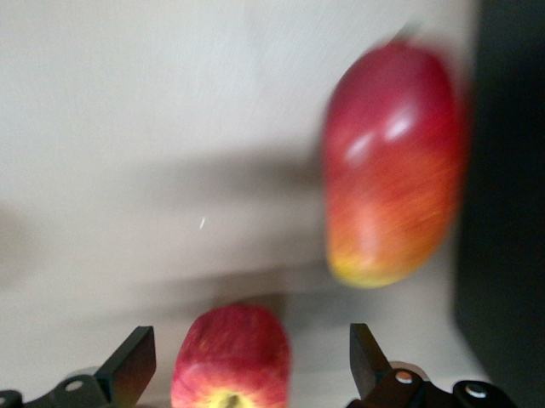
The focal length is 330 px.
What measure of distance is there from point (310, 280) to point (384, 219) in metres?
0.083

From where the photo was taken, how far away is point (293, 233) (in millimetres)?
201

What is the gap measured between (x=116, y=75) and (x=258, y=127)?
0.081 meters

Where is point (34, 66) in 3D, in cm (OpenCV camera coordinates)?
(-12.9, -7.6, 17.6)

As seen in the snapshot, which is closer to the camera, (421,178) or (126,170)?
(421,178)

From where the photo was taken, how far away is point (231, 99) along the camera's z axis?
17.9cm

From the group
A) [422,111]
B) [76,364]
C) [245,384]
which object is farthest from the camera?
[76,364]

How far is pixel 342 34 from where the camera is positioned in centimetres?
16.9

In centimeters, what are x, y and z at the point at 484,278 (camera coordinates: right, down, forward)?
(11.0, 3.7, 17.2)

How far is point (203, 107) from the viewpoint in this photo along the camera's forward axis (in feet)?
0.592

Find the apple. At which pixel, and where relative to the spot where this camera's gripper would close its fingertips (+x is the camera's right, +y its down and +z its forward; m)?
[230,358], offset (-0.012, 0.011, -0.004)

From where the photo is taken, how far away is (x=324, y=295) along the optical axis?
21.3 cm

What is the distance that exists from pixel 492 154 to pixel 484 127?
1.5cm

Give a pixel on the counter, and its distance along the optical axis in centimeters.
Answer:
[128, 128], 18.4 centimeters

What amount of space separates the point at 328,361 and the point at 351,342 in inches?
3.78

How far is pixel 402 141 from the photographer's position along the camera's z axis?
129 millimetres

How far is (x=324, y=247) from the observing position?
0.204m

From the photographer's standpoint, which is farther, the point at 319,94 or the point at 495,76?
the point at 319,94

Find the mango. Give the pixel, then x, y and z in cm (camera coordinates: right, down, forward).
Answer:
(392,167), at (4.8, -1.6, 13.3)

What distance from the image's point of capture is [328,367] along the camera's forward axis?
9.04 inches
